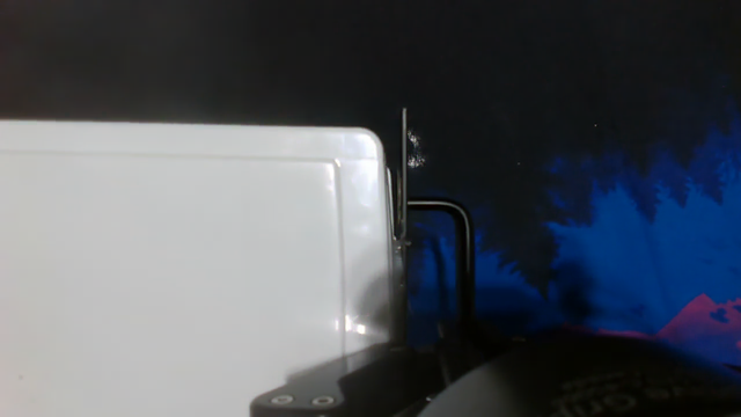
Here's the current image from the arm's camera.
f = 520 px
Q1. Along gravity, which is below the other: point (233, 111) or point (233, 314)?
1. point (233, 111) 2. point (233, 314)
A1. 1. point (233, 111)

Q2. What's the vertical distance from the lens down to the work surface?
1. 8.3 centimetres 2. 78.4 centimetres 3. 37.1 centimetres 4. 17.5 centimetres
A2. 3. 37.1 centimetres

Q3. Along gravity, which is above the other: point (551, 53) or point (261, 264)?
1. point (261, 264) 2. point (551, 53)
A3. 1. point (261, 264)

